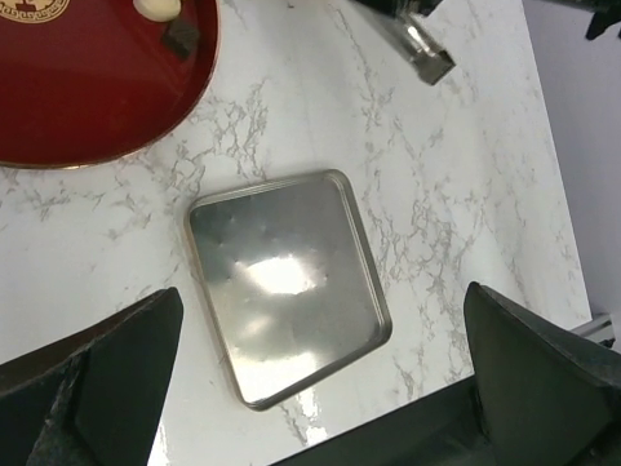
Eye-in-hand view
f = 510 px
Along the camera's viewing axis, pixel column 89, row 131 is 15.0 inches out.
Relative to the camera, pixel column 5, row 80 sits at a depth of 13.9 inches.
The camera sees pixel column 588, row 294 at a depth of 34.0 inches.
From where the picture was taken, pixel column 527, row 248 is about 28.5 inches away.
